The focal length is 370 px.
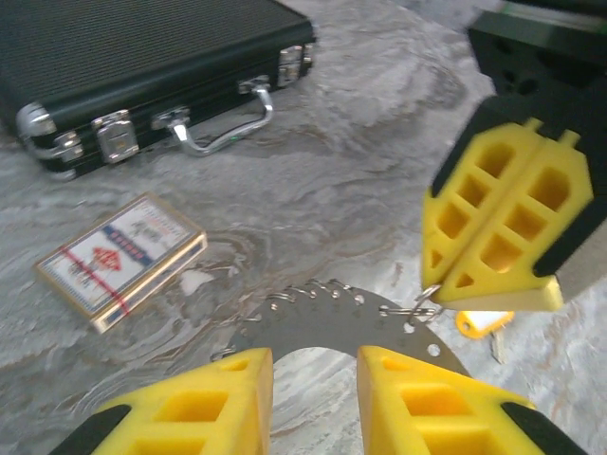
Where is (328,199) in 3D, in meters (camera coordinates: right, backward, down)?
(0.018, -0.322, -0.025)

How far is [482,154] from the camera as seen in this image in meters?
0.120

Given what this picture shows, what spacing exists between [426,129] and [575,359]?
26.0 cm

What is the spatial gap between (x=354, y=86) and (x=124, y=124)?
27.0 centimetres

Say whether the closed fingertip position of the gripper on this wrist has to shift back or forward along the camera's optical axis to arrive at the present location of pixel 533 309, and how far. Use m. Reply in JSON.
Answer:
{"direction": "forward", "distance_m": 0.025}

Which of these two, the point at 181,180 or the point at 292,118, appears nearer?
the point at 181,180

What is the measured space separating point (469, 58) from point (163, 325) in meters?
0.551

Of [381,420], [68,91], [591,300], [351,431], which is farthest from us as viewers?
[591,300]

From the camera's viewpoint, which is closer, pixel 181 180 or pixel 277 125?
pixel 181 180

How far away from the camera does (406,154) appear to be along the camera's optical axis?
0.376 m

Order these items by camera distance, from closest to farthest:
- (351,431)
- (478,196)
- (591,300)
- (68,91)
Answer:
1. (478,196)
2. (351,431)
3. (68,91)
4. (591,300)

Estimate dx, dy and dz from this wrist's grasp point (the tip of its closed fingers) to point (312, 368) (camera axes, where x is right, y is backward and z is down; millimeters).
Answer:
(1, -137, 52)

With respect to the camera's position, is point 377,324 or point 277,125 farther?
point 277,125

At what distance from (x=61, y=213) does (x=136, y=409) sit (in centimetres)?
26.4

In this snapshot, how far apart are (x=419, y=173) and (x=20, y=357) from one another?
336 mm

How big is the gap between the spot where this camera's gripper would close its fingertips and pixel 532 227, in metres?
0.076

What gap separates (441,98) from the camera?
1.504 ft

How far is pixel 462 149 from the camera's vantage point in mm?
125

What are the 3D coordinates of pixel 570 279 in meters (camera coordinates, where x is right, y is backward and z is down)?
(0.078, -0.109, 0.015)

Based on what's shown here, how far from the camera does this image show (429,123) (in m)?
0.419

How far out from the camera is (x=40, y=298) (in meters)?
0.233

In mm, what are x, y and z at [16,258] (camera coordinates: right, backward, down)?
(-196, -247, 20)

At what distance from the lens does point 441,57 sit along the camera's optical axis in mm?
531

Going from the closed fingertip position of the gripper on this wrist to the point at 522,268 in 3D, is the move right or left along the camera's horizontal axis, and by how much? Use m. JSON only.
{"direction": "right", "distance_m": 0.061}

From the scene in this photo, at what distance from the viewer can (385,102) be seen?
0.432 m

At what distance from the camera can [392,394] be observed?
2.64 inches

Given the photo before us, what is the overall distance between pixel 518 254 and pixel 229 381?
0.089 meters
